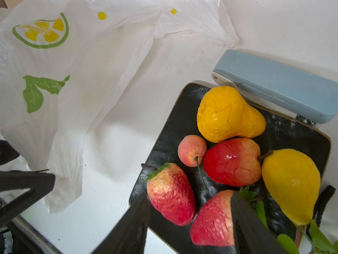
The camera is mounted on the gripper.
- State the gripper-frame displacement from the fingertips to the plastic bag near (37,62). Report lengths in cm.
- left: 18.6 centimeters, then up: 5.4 centimeters, then forward: 13.6 centimeters
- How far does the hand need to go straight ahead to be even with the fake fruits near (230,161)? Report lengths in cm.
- 6.7 centimeters
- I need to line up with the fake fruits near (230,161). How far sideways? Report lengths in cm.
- right: 4.7 centimeters
